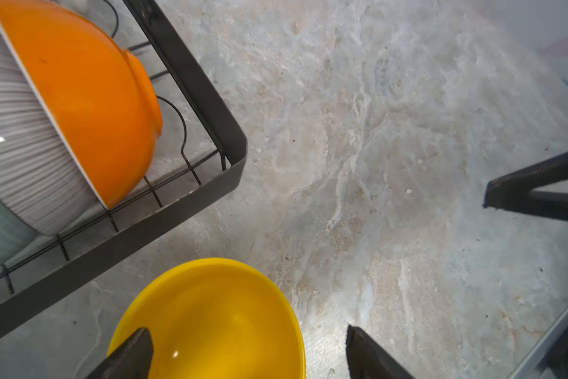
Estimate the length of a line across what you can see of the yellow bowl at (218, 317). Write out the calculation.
True size ≈ 10.5 cm
Edge pixels: (114, 332), (300, 332)
Apparent size = 300 − 114 = 186 px
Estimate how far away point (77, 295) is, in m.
0.17
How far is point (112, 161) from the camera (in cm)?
12.0
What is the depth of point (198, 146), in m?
0.22
